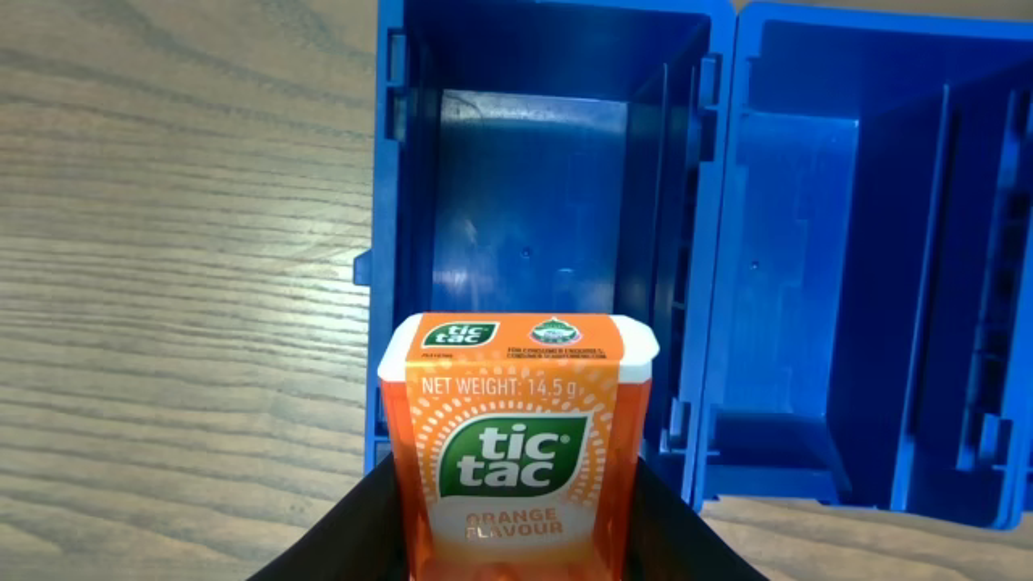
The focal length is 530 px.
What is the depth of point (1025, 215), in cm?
15.5
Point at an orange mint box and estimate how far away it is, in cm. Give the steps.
Position in the image: (514, 389)
Edges: (393, 447), (638, 447)
Apparent size = 638 − 393 = 245 px
Physical size ≈ 3.4 cm
Distance from the camera = focal length × physical size ÷ apparent size = 530 × 3.4 ÷ 245 = 7.4 cm
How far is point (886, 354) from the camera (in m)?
0.202
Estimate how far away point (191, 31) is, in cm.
21.8
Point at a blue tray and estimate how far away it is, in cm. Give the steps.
Position in the image: (744, 179)
Edges: (374, 231), (1020, 275)
Apparent size = √((1020 − 374)² + (275 − 231)²) = 647 px
Physical size ≈ 19.4 cm
Distance from the camera = focal length × physical size ÷ apparent size = 530 × 19.4 ÷ 647 = 15.9 cm
